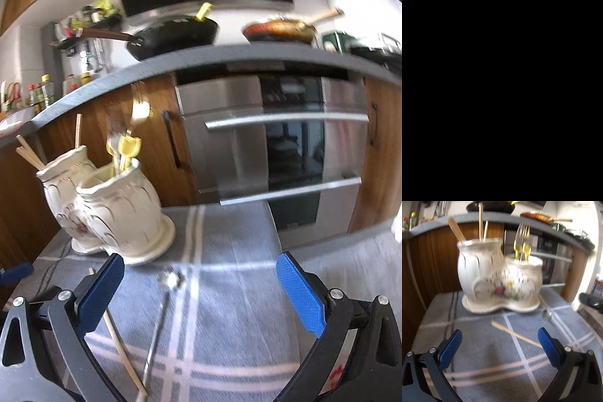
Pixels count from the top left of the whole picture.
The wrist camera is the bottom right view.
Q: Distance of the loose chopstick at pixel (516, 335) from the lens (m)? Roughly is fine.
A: 0.17 m
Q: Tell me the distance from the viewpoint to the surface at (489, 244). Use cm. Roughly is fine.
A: 13 cm
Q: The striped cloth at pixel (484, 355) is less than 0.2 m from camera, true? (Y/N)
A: Y
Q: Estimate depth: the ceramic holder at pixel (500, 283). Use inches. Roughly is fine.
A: 6 in
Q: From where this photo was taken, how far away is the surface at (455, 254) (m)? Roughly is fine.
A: 0.35 m
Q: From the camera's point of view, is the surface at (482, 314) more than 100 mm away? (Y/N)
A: Y
